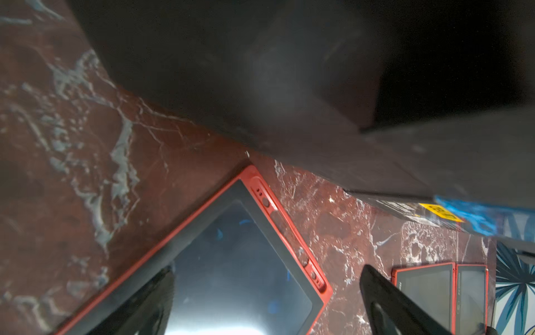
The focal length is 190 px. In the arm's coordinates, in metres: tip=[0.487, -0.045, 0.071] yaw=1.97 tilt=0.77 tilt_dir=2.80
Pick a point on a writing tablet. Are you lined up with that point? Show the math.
Writing tablet: at (231, 275)
Where the gripper would land if lowered straight down: (232, 247)
Gap right in the image ≈ 0.000 m
Gap up in the image ≈ -0.018 m
Image right, in the arm's axes = (cos(yaw), sin(yaw)) = (cos(1.97), sin(1.97)) = (-0.389, 0.921)
Image up, in the arm's axes = (-sin(yaw), cos(yaw)) = (-0.921, -0.389)
Move = gap right × image right + gap up × image up = 0.000 × (-0.389, 0.921) + (-0.018) × (-0.921, -0.389) = (0.017, 0.007) m
Goal = tip + move = (0.487, -0.045) + (0.017, 0.007) = (0.504, -0.038) m
Length of the move = √(0.017² + 0.007²) = 0.018 m
Lined up (within 0.02 m)? 0.018 < 0.02, so yes
